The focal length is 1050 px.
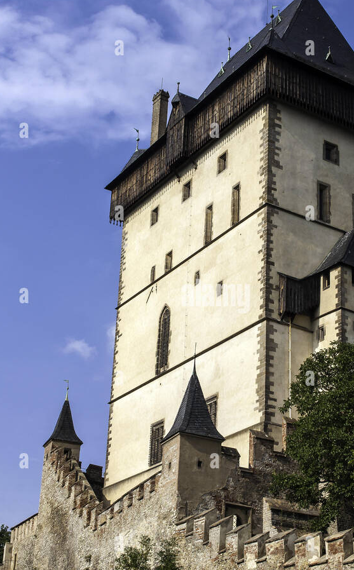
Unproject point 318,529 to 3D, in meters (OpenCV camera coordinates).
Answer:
(3.67, 6.32, 26.86)

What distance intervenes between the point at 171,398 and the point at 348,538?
20450 millimetres

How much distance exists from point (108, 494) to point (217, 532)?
18483 mm

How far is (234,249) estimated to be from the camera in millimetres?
39748

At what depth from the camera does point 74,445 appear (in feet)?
146

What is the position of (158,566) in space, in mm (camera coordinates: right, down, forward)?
(-326, 4940, 18283)

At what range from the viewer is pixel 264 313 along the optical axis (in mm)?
36371

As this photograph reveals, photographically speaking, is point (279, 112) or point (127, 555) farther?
point (279, 112)

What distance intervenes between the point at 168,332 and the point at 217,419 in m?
6.54

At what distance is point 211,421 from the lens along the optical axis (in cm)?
3116

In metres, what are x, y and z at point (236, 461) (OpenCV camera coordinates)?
(1.75, 5.22, 30.85)

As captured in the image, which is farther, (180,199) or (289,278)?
(180,199)

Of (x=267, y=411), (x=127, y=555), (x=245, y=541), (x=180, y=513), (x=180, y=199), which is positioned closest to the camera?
(x=127, y=555)

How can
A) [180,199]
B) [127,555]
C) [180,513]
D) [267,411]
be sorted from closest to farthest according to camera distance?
[127,555]
[180,513]
[267,411]
[180,199]

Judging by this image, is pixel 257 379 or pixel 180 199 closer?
pixel 257 379

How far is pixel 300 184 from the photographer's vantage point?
40.0 meters

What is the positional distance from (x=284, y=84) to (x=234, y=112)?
2406mm

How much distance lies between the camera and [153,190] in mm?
47522

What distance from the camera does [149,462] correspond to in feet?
135

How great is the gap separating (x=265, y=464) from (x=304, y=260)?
9682 millimetres

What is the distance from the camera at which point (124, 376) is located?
45370mm

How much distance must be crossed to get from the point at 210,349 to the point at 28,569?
1179 centimetres

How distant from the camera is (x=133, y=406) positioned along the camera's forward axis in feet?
143
